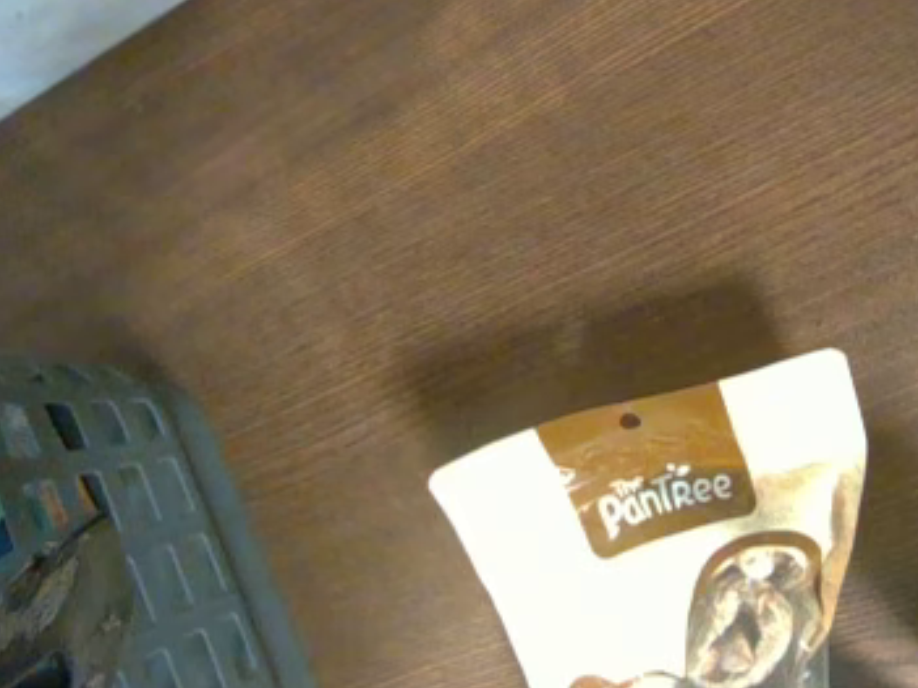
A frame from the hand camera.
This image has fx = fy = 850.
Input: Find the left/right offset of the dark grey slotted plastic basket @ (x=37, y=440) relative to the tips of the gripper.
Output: Left 7.9 inches.
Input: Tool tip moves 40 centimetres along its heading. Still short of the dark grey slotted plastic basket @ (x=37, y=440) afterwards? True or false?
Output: False.
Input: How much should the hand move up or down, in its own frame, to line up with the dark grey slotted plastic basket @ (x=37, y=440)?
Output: Down 5.0 inches.
